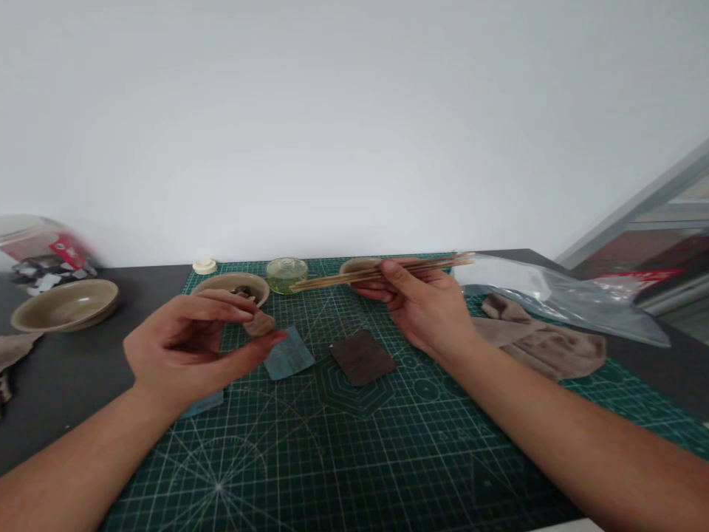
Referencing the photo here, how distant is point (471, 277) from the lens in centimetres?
45.0

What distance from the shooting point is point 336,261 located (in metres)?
0.486

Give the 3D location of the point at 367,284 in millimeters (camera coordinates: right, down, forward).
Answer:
(12, 27, 254)

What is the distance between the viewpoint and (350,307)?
377 millimetres

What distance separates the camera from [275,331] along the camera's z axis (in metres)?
0.147

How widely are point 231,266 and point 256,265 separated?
0.164ft

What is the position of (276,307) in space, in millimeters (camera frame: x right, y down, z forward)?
(-125, 89, 350)

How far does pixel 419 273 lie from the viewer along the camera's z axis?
261 mm

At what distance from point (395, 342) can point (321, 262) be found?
0.791 ft

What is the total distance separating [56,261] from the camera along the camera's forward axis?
0.972 ft

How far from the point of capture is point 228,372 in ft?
0.436

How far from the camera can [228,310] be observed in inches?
5.28

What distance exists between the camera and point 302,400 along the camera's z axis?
0.803 ft

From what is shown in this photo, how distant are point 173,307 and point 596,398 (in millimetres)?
453

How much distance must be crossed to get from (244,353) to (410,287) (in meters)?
0.164

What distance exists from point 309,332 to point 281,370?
75 millimetres

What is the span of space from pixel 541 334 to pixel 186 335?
44.4 centimetres

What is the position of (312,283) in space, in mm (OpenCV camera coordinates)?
(-45, 24, 236)
